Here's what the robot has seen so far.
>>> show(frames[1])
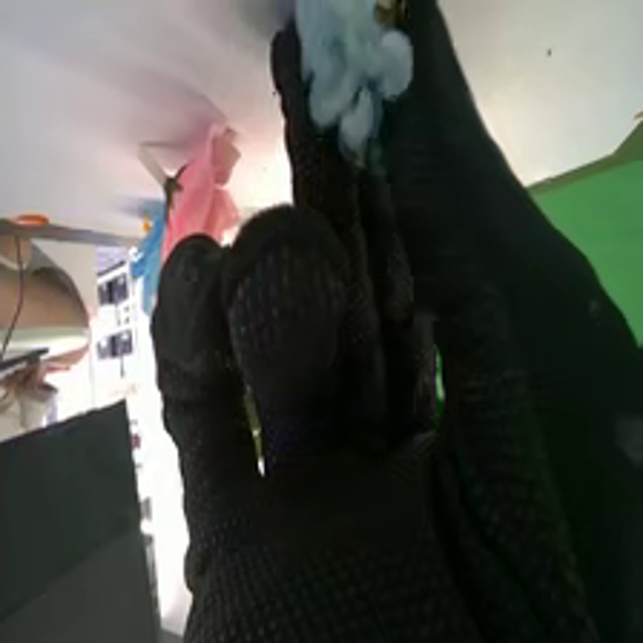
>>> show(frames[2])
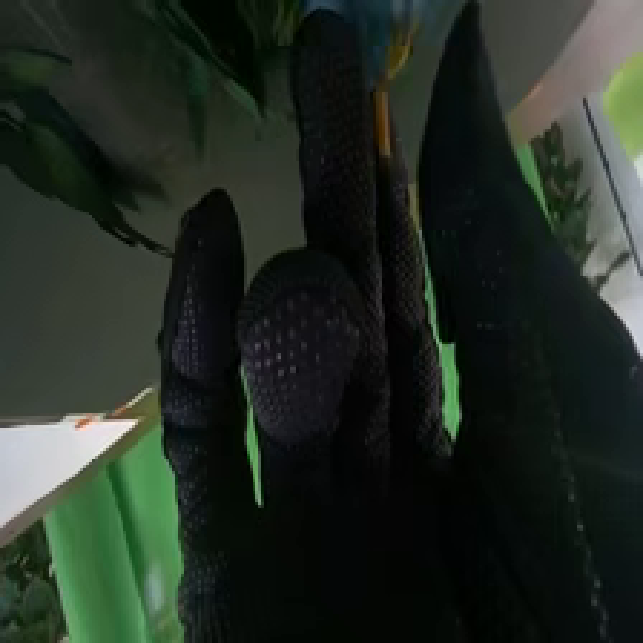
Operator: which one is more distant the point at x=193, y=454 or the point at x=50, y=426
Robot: point at x=50, y=426
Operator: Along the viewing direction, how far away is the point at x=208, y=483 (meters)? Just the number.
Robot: 0.095
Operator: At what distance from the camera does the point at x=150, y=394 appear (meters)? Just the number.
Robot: 0.289
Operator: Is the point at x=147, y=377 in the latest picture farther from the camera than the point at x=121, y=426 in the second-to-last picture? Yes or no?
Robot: No.
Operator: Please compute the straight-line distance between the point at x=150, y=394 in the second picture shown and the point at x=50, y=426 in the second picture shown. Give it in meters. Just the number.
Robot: 0.071
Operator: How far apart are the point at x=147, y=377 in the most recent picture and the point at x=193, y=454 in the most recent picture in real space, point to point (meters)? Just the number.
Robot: 0.194
